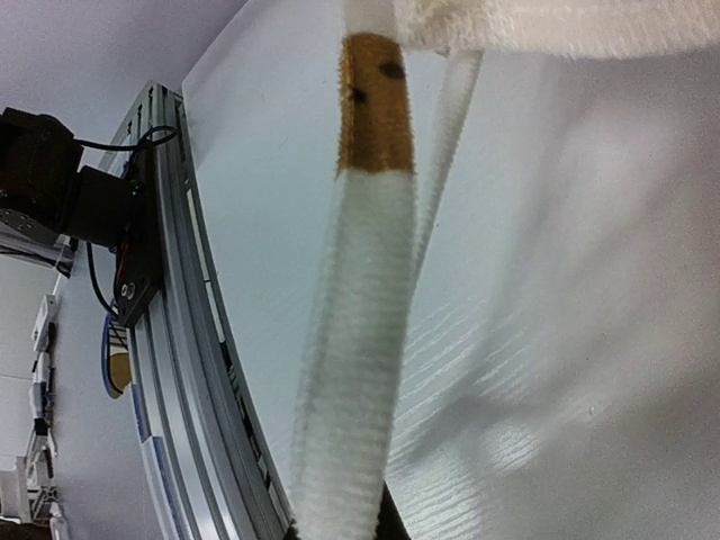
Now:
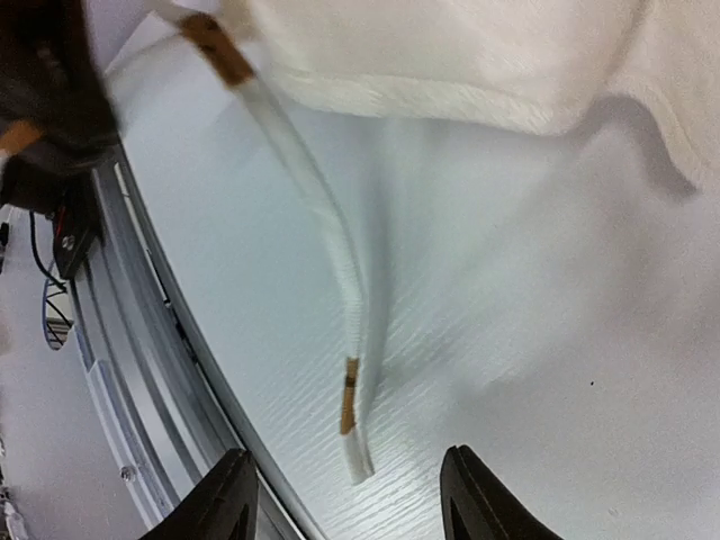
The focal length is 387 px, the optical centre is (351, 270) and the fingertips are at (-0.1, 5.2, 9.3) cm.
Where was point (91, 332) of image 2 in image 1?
[148, 400]
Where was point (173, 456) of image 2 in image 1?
out of view
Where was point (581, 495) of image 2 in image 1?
out of view
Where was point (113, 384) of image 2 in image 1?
[167, 466]
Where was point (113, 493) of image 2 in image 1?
out of view
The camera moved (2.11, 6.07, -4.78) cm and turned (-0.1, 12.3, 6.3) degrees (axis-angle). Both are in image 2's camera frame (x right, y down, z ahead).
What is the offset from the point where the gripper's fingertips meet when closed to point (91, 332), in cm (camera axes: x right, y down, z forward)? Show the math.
In image 1: (148, 400)
Lens distortion: too large to triangulate
Depth by eye ≈ 25.0 cm
Right of the camera ≈ -20.1 cm
Down from the camera ≈ 4.8 cm
Offset = (right, down, depth) - fingertips = (-20.1, 4.8, 25.0) - (-0.1, 5.2, 9.3) = (-20.0, -0.4, 15.7) cm
Between the fingers? no
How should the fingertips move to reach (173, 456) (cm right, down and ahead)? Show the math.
In image 1: out of view, so can't triangulate
Depth by eye ≈ 18.9 cm
Right of the camera ≈ -10.2 cm
Down from the camera ≈ 10.7 cm
Offset = (right, down, depth) - fingertips = (-10.2, 10.7, 18.9) - (-0.1, 5.2, 9.3) = (-10.1, 5.5, 9.6) cm
Between the fingers? no
